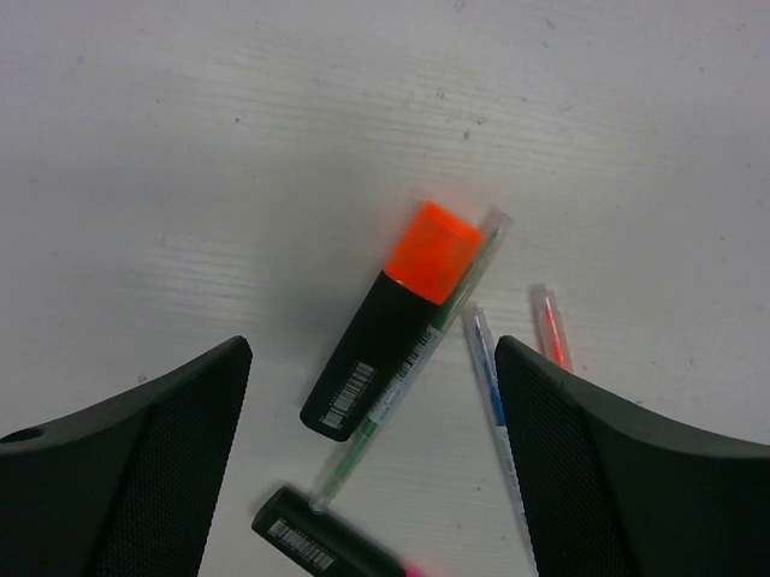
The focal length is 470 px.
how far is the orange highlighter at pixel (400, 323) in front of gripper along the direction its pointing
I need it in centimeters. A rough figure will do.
approx. 3 centimeters
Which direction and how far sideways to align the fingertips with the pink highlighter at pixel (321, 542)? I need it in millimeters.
left: 23 millimeters
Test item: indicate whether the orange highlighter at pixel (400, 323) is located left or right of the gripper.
right
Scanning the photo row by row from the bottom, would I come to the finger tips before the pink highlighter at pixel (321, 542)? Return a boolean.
false
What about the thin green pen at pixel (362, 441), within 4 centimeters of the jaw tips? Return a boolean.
false
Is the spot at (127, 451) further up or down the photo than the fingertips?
down
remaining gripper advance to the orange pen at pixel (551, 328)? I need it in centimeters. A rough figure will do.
approx. 4 centimeters
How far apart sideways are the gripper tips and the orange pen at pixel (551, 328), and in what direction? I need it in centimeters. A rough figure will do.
right: 8 centimeters
